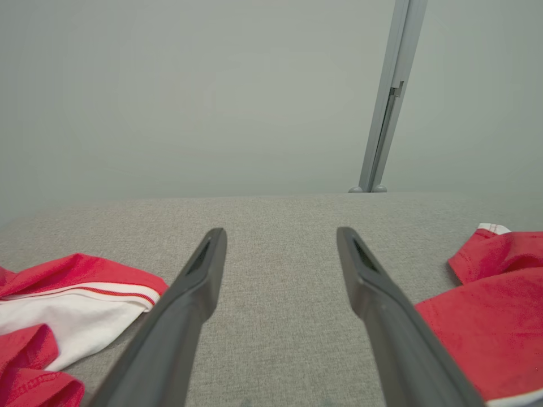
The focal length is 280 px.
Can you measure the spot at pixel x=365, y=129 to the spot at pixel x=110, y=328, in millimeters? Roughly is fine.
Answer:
It's about 641 millimeters.
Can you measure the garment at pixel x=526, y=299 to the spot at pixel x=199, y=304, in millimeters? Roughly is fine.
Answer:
It's about 242 millimeters.
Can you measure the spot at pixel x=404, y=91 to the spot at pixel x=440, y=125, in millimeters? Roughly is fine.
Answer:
It's about 142 millimeters.
